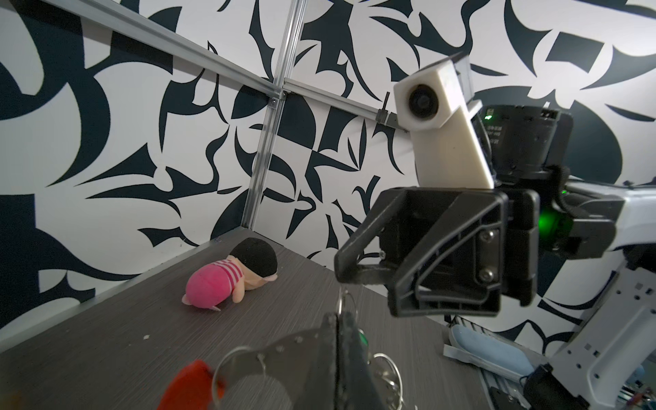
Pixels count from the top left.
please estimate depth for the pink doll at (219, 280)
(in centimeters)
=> 42.9
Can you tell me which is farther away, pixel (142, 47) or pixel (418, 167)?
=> pixel (142, 47)
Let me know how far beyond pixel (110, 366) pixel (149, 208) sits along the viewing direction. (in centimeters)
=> 14.7
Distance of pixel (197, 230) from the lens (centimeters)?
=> 60.7
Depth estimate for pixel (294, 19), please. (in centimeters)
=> 65.7
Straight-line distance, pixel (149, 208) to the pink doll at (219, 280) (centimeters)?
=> 20.4
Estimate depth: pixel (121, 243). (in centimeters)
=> 43.0
